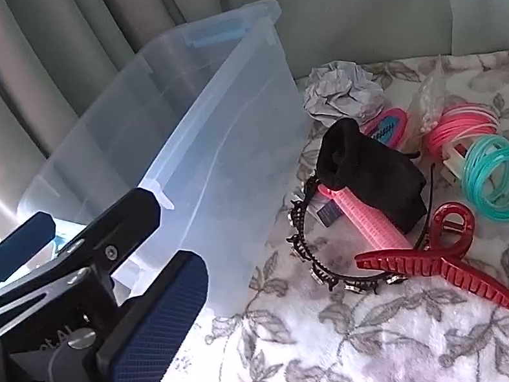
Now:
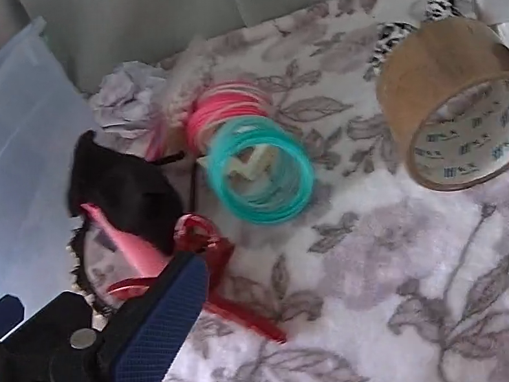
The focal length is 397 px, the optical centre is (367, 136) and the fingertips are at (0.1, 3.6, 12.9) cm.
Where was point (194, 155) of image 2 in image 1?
[435, 157]
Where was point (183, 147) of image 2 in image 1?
[421, 148]
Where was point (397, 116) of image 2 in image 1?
out of view
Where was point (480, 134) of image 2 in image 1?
out of view
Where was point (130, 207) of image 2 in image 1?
[398, 192]
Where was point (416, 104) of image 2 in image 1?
out of view
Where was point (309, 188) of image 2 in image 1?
out of view
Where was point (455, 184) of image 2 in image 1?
out of view
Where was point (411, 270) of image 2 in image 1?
out of view
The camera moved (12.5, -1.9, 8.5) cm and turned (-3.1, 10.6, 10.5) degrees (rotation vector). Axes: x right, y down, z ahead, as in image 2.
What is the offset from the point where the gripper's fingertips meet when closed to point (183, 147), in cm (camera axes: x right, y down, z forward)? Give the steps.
Match in image 1: (421, 148)
Lens distortion: too large to triangulate
Estimated depth ≈ 28.5 cm
Right of the camera ≈ -14.3 cm
Down from the camera ≈ 0.8 cm
Offset = (right, down, depth) - fingertips = (-14.3, 0.8, 28.5) - (0.1, 3.6, 12.9) = (-14.4, -2.8, 15.6) cm
If I closed now, would that point be between the fingertips? no
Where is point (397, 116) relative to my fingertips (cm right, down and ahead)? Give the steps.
Match in image 1: out of view, so can't triangulate
Estimated depth ≈ 20.5 cm
Right of the camera = (x - centre x) × depth / focal length = (397 - 367) × 20.5 / 397 = 1.5 cm
Down from the camera = (y - centre y) × depth / focal length = (116 - 136) × 20.5 / 397 = -1.0 cm
Offset = (right, down, depth) - fingertips = (1.5, -1.0, 20.5) - (0.1, 3.6, 12.9) = (1.4, -4.6, 7.6) cm
If I closed now, would that point be between the fingertips? no
